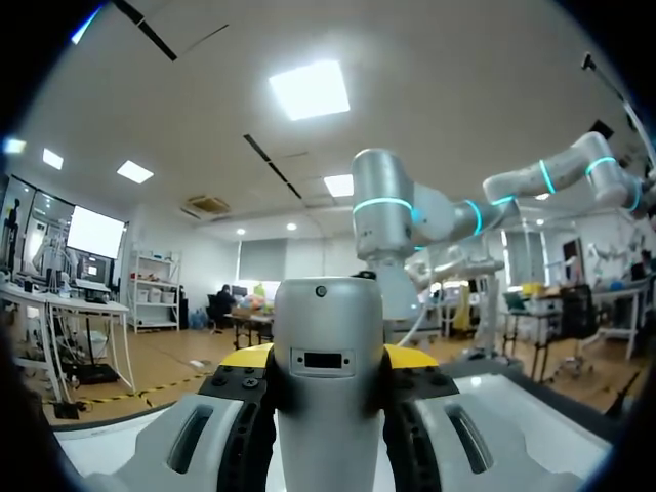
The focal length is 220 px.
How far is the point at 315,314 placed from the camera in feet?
0.256

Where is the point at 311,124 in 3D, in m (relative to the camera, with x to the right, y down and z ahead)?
(-0.229, -1.349, 1.986)

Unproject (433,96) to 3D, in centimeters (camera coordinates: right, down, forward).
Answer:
(93.3, -146.0, 147.8)

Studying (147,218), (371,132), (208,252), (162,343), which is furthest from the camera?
(208,252)

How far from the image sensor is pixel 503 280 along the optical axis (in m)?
4.062

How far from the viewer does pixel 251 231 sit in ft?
15.930

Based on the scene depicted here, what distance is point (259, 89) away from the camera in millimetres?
1456

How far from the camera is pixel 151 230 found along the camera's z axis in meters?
3.399

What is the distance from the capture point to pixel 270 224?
15.071 feet

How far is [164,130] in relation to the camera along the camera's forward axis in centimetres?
163.6

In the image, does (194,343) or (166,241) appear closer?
(194,343)

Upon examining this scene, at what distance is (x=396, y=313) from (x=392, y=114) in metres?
2.172

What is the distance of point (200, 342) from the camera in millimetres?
3025

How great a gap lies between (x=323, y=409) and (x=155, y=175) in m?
3.894

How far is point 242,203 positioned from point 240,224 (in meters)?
0.915

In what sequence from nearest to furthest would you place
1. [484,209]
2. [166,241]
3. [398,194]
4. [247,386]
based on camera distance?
[247,386]
[398,194]
[484,209]
[166,241]

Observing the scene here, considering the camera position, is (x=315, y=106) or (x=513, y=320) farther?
(x=513, y=320)

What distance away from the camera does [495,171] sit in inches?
94.89

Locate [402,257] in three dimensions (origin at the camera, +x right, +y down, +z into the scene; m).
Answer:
(0.108, 0.007, 0.328)

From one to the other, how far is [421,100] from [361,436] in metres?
2.287

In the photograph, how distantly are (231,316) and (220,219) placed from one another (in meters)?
3.251

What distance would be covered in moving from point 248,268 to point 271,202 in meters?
2.119
